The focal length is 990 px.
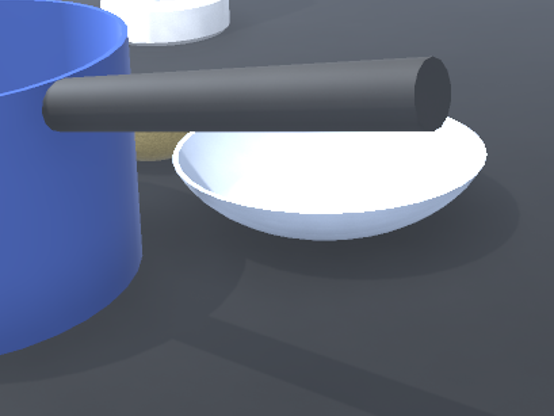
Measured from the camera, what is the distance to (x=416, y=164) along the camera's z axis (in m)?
0.569

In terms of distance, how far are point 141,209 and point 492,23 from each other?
0.455 metres

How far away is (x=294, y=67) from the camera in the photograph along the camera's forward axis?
32.1cm

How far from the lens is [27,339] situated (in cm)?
42.3

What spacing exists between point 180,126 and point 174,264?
15.2 centimetres

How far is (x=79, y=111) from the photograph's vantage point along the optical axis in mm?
378

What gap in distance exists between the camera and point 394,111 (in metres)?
0.294

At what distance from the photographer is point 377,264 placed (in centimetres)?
48.7

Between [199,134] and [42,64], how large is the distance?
9.7 cm

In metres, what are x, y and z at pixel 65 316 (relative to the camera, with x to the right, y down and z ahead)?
(-0.094, 0.048, 0.433)

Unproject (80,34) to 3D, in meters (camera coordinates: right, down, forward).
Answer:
(-0.105, -0.093, 0.520)

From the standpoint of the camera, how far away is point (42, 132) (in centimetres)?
39.5

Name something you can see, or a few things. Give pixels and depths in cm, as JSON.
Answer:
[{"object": "bowl", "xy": [329, 178], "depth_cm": 57.6}]

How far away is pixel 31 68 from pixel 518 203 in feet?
0.911

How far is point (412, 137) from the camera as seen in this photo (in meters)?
0.582
